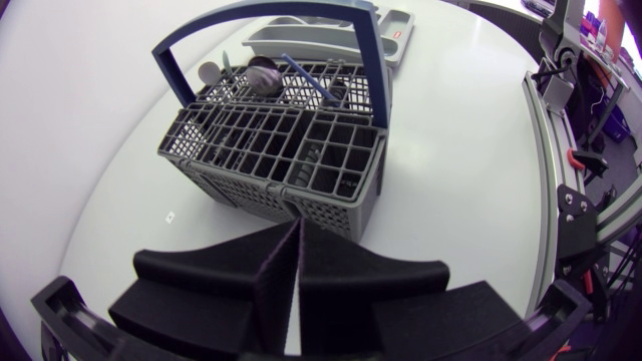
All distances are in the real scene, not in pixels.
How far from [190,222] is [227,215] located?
0.067 metres

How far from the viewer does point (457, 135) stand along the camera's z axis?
27.7cm

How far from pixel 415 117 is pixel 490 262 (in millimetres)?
227

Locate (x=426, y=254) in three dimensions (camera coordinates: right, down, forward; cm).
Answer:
(12.3, 9.7, 20.7)

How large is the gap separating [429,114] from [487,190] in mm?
143

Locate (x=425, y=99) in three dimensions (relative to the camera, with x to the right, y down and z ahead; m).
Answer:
(0.185, -0.104, 0.326)

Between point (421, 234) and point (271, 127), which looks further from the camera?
point (421, 234)

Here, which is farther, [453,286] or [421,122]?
[421,122]

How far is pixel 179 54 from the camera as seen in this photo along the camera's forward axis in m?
0.562

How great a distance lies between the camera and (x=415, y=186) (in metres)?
0.254

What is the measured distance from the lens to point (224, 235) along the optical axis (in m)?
0.271

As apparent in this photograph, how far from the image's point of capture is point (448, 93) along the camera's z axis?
324mm

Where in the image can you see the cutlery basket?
[272,150]

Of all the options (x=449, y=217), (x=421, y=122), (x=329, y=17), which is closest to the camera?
(x=329, y=17)

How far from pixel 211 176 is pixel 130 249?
0.270 meters

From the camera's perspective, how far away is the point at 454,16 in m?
0.504

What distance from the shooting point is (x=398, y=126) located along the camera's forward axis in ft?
1.008

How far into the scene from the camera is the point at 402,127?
1.000 ft
